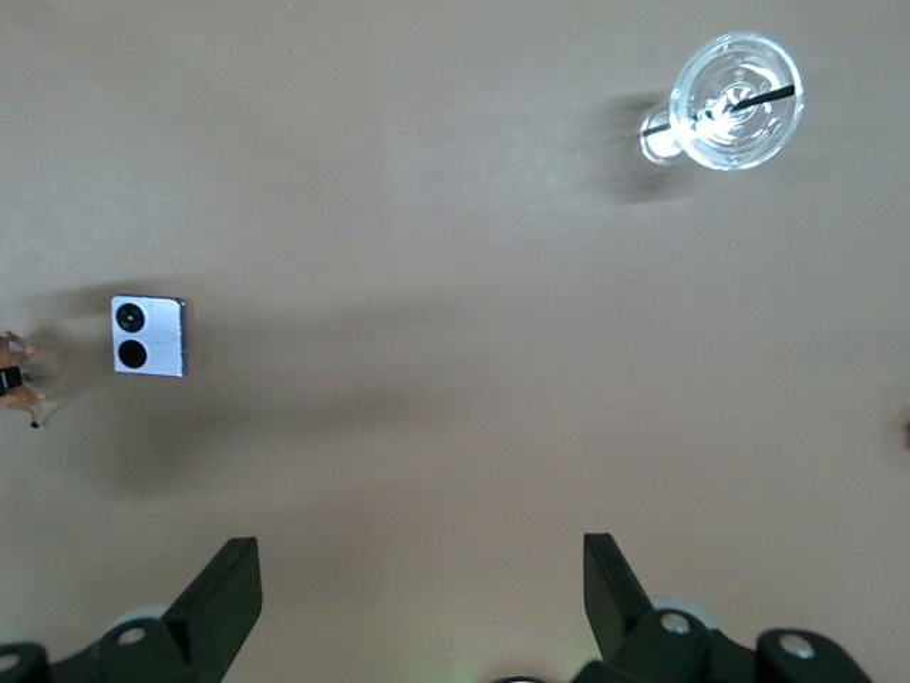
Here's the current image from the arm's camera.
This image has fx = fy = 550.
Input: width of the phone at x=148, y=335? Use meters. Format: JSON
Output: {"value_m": 0.080}
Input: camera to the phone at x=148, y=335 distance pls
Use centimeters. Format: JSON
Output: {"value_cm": 58.2}
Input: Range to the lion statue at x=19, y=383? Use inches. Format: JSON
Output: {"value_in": 23.3}
